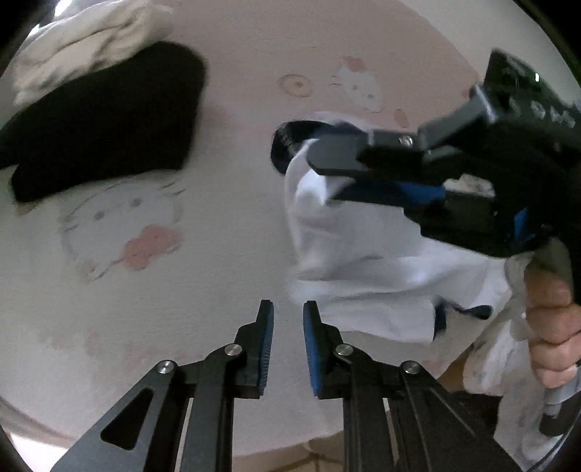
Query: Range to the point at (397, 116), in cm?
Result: About 46.4 centimetres.
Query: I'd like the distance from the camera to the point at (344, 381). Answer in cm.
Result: About 6.5 centimetres.
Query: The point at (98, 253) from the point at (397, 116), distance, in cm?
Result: About 64.8 centimetres.
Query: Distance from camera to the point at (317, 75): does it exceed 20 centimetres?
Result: Yep.
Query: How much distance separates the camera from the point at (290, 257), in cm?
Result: About 17.4 centimetres.
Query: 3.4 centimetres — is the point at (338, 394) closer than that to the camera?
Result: Nope.
